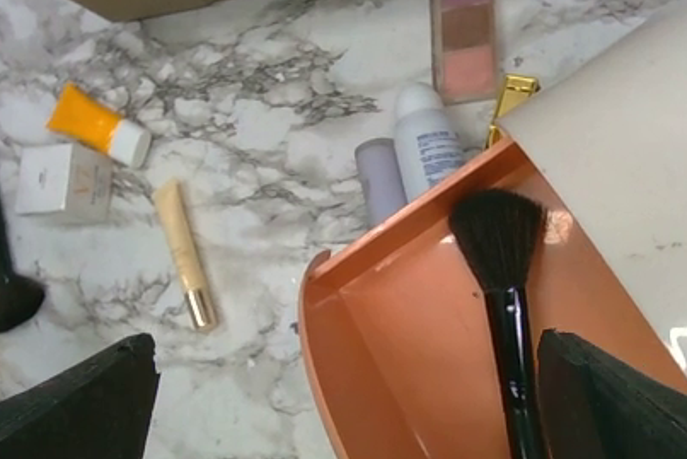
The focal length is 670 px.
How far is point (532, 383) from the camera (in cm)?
24.6
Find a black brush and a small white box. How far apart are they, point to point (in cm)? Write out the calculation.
Black brush: at (496, 224), depth ≈ 25.1 cm
Small white box: at (65, 180), depth ≈ 52.9 cm
Offset in the image plane ≈ 29.6 cm
Depth offset = 52.9 - 25.1 = 27.8 cm
Total distance = sqrt(offset in the image plane^2 + depth offset^2) = sqrt(29.6^2 + 27.8^2) = 40.6 cm
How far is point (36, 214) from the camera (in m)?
0.539
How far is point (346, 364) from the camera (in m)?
0.253
